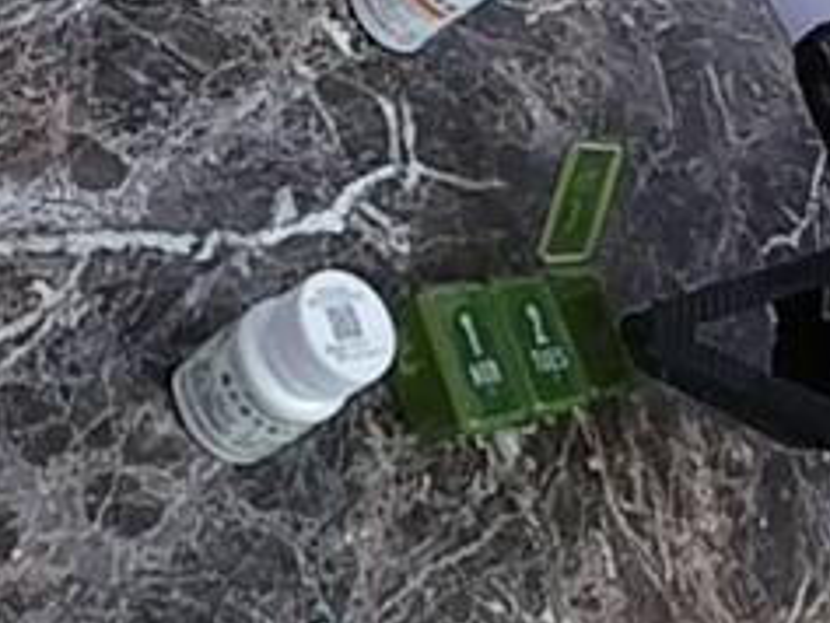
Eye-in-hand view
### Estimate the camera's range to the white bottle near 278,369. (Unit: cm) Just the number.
24.8

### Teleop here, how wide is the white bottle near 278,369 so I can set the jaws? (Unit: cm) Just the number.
2.8

